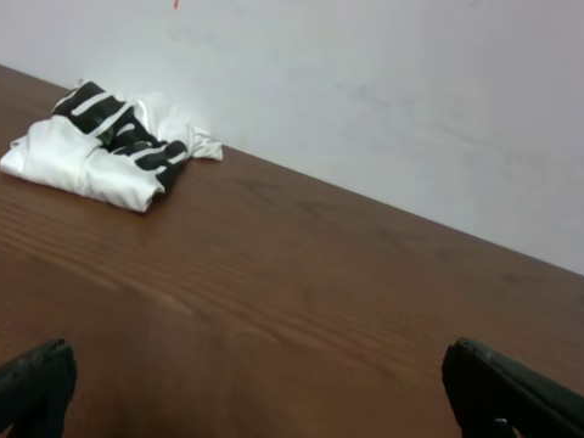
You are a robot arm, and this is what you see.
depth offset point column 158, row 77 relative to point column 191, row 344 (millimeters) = 268
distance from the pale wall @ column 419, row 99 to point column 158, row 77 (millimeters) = 367
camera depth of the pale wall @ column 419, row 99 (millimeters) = 556
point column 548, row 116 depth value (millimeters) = 562
